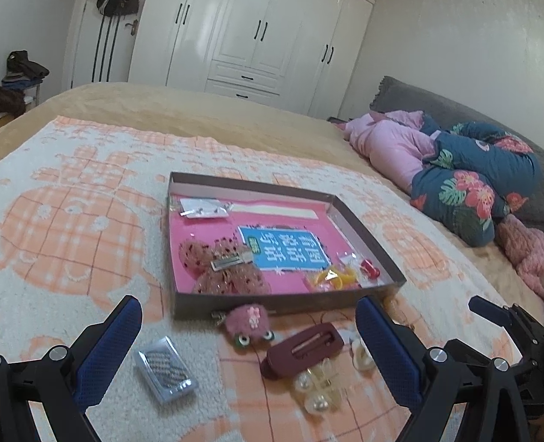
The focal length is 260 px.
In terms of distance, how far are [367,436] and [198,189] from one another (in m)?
0.382

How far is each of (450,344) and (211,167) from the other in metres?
0.478

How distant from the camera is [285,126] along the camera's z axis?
46.71 inches

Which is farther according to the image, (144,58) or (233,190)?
(144,58)

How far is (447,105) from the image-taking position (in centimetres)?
148.5

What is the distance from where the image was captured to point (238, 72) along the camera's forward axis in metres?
2.374

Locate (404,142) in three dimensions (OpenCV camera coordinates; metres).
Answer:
(0.537, -0.315, 0.934)

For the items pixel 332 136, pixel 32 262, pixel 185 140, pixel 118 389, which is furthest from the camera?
pixel 332 136

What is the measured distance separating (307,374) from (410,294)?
0.257 m

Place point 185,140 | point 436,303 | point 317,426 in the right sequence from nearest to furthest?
point 317,426 < point 436,303 < point 185,140

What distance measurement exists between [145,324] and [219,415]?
3.95 inches

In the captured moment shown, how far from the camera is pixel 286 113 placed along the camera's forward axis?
1626 millimetres

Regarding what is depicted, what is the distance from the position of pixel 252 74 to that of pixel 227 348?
108.38 inches

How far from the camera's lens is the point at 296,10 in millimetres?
2099

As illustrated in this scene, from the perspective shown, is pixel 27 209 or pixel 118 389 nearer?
pixel 118 389

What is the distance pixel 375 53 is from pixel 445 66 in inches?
38.66

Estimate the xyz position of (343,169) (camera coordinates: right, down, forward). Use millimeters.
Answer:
(233, -167, 824)

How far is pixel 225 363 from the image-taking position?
0.191 m

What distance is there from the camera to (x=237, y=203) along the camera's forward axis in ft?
1.365

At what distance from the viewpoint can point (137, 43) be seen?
185.9 cm

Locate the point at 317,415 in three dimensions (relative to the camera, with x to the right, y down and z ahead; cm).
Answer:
(4.2, 15.8, 17.1)

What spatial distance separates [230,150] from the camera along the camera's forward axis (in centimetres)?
59.7

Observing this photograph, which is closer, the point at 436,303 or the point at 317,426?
the point at 317,426
